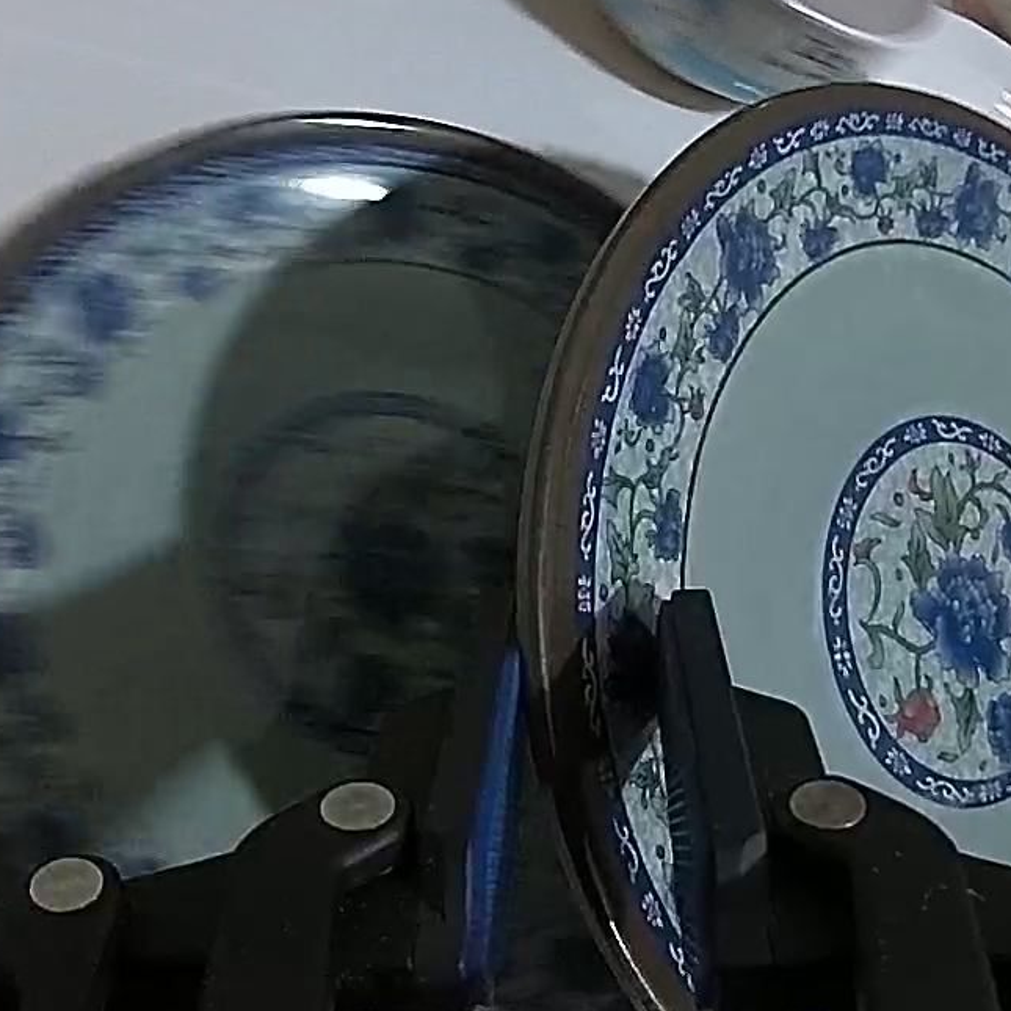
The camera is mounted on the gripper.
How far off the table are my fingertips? 6.5 cm.
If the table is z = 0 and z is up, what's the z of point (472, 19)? 0.0 cm.
